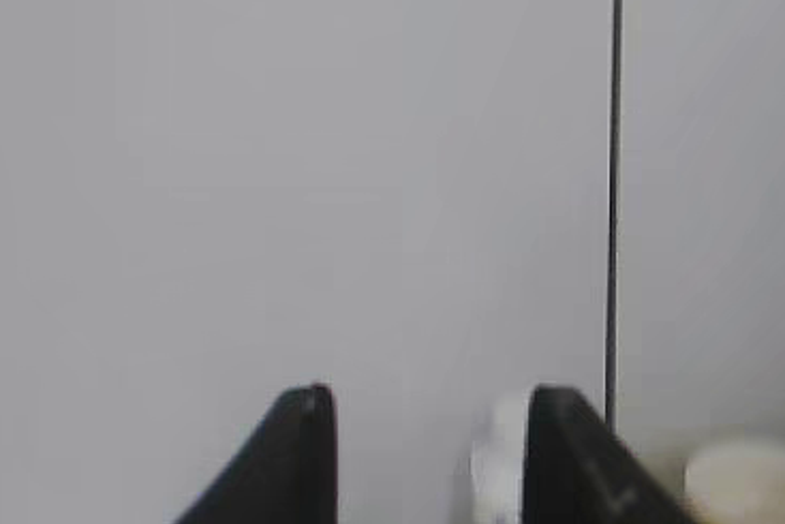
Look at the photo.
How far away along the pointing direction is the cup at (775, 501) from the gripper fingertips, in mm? Still 303 mm.
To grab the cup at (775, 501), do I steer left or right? Right, I think.
